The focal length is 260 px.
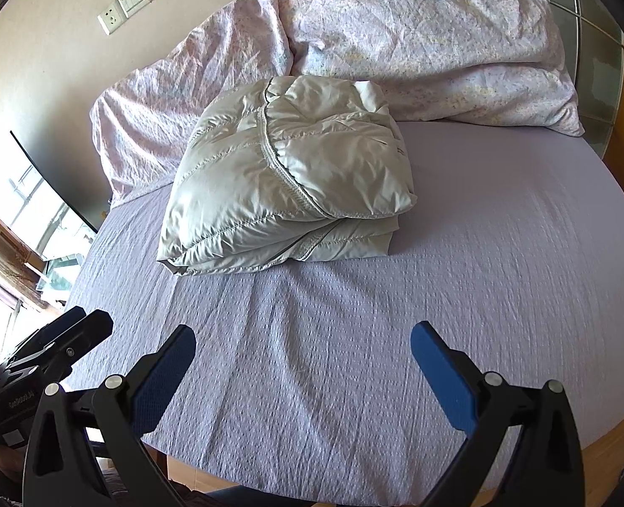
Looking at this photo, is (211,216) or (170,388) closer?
(170,388)

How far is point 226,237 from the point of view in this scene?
0.234m

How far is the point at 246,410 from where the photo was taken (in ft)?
0.693

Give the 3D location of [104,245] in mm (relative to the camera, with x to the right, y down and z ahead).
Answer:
(-493, -20, 474)

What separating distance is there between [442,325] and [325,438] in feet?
0.480

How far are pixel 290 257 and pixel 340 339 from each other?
103 mm

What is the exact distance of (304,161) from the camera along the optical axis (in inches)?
8.78

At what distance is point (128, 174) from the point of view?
19.66 inches

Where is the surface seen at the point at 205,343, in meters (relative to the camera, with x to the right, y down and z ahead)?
(-0.121, 0.102, 0.265)

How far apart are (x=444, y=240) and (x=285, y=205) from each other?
180 millimetres

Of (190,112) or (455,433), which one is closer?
(455,433)

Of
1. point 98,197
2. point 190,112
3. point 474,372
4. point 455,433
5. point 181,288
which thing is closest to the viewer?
point 474,372

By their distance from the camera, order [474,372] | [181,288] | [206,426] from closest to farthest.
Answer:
[474,372] → [206,426] → [181,288]

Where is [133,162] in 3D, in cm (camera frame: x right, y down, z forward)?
(-43.4, -22.3, 49.6)

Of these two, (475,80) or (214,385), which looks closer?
(214,385)

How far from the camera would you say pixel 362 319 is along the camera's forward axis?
0.240 meters

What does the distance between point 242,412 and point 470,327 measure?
230 mm

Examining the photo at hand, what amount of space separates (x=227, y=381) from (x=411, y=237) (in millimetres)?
252

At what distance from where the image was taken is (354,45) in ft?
1.155

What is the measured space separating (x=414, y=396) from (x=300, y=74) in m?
0.528

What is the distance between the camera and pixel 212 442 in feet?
0.637

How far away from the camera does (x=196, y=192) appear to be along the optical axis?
24.7 cm

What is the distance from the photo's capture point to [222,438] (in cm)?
19.6
